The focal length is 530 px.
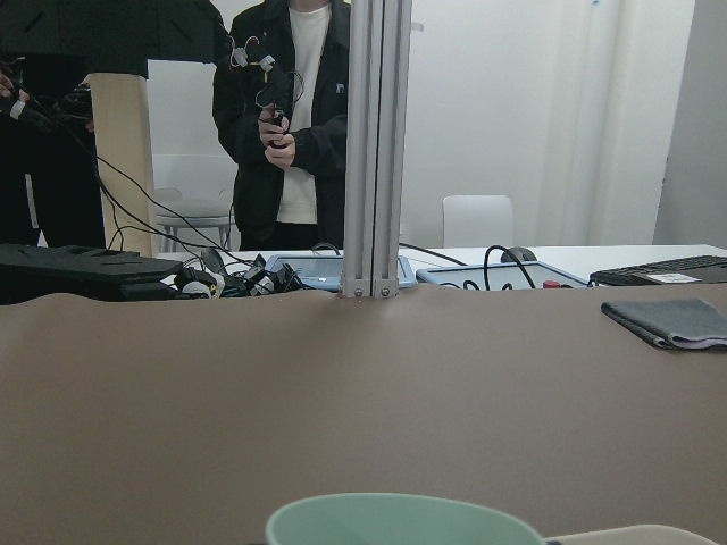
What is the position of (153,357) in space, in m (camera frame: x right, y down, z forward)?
(-0.184, 0.072, 0.464)

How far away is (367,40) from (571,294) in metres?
0.399

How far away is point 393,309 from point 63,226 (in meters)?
1.284

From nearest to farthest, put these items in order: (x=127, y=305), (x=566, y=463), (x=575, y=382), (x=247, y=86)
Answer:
(x=566, y=463)
(x=575, y=382)
(x=127, y=305)
(x=247, y=86)

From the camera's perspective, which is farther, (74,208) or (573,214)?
(573,214)

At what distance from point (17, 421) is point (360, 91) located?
432 mm

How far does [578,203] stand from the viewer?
264.5 centimetres

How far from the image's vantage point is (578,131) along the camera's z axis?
8.446 feet

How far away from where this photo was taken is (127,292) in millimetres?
612

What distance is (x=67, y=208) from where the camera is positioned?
4.881ft

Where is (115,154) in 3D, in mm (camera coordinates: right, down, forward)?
(-526, -255, 1116)

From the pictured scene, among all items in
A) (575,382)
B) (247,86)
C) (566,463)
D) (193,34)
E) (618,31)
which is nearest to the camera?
(566,463)

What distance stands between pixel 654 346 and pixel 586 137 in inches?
91.18

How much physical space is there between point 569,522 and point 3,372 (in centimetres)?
42.8

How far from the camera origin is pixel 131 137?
1.117 m

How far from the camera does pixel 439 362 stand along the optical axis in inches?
18.56

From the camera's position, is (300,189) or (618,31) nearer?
(300,189)

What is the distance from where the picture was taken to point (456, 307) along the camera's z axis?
61.5cm

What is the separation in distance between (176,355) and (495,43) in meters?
2.565

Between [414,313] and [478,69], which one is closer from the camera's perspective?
[414,313]

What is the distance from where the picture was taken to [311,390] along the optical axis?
415mm

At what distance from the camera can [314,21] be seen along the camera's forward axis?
1514 millimetres

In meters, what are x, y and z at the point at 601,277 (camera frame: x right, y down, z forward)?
(0.508, 0.004, 1.130)
